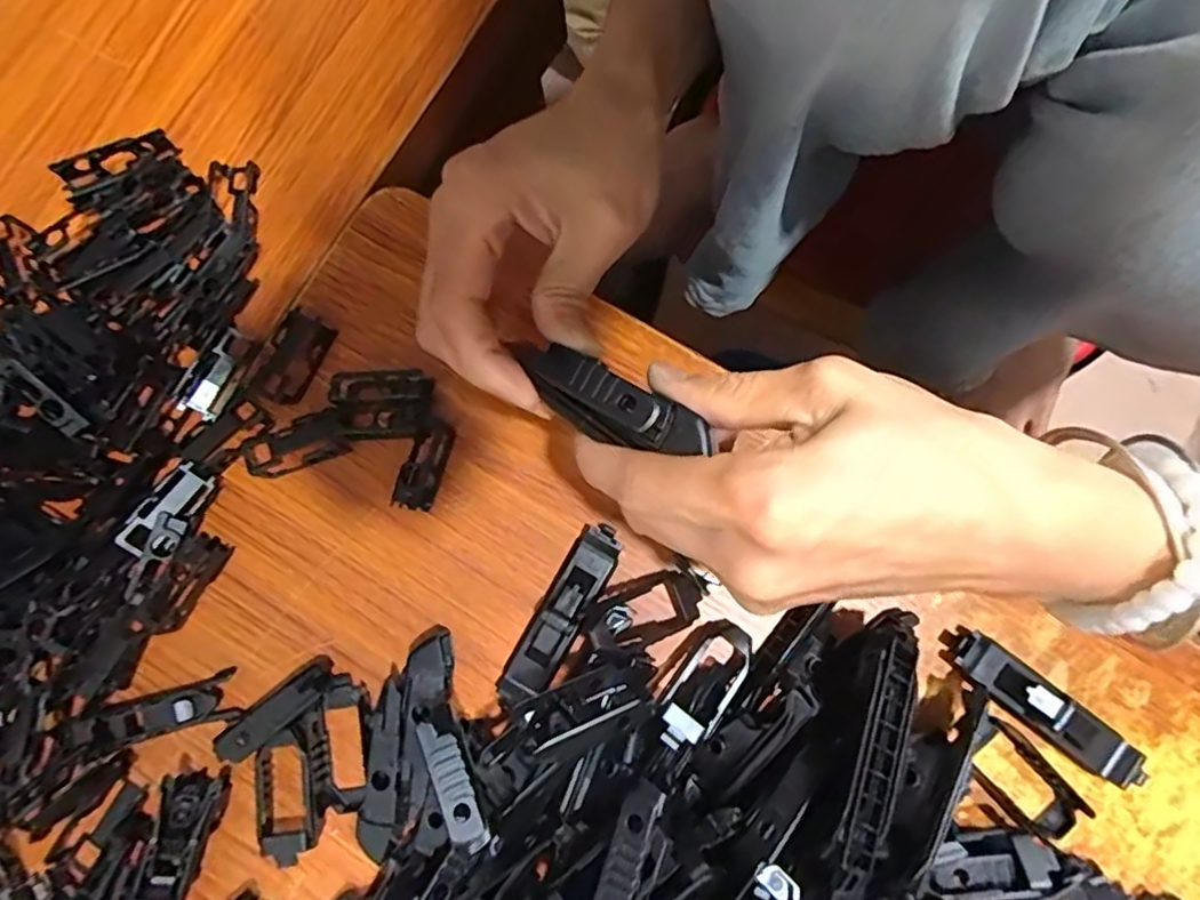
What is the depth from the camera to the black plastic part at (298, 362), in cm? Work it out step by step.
Edges: (315, 315), (268, 400)
Real size across the line of sight ≈ 4.2 cm
Apparent size = sqrt((315 - 268)^2 + (400 - 315)^2) = 97 px
Focal length ≈ 660 px
Depth = focal length * real size / apparent size = 660 * 4.2 / 97 = 28.6 cm
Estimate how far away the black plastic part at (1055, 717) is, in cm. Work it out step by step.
Edges: (943, 632), (1143, 782)
Real size across the line of sight ≈ 9.7 cm
Apparent size = sqrt((1143 - 943)^2 + (782 - 632)^2) = 250 px
Depth = focal length * real size / apparent size = 660 * 9.7 / 250 = 25.6 cm
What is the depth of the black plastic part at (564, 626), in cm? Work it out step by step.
Edges: (611, 528), (507, 706)
Real size across the line of sight ≈ 8.5 cm
Apparent size = sqrt((611 - 507)^2 + (706 - 528)^2) = 206 px
Depth = focal length * real size / apparent size = 660 * 8.5 / 206 = 27.2 cm
